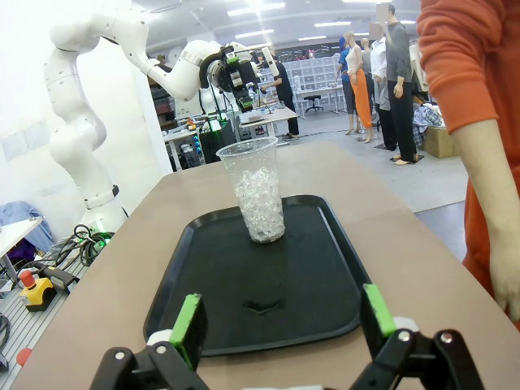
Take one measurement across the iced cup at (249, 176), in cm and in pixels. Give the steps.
Real size ~ 14.7 cm
Edges: (247, 141), (255, 241)
Apparent size = sqrt((255 - 247)**2 + (241 - 141)**2) = 100 px
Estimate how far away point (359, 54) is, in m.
3.682
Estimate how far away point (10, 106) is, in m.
1.684
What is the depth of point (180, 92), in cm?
76.4
